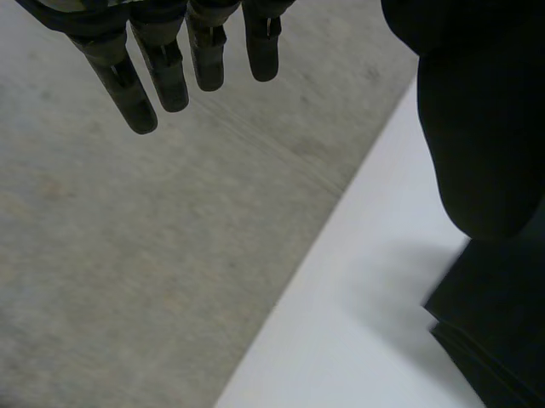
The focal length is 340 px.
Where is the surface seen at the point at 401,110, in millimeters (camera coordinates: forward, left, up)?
(583, -224, 168)

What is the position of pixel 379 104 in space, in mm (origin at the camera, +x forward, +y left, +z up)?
(604, -192, 185)

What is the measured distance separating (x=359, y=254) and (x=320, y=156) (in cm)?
21.1

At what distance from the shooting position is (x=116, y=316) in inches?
20.91

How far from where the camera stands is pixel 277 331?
1.685 feet

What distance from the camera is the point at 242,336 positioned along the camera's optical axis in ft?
1.856

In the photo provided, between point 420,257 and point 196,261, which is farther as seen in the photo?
point 196,261

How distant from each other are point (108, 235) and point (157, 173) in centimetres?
12.4

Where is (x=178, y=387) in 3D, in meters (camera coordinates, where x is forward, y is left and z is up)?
(0.550, 0.157, -0.300)

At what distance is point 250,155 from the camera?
0.565 metres

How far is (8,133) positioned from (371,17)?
2.062 feet

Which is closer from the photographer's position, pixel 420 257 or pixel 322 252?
pixel 420 257

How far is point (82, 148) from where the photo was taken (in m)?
0.518

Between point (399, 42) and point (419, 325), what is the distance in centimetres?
51.9

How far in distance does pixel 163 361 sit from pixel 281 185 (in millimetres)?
352

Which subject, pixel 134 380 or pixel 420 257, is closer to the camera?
pixel 420 257

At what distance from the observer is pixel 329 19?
23.01 inches

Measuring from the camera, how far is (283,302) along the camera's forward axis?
55.2 cm

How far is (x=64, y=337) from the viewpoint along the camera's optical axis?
0.519 meters

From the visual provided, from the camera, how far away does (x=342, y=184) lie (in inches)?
23.36

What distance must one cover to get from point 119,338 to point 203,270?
170 mm
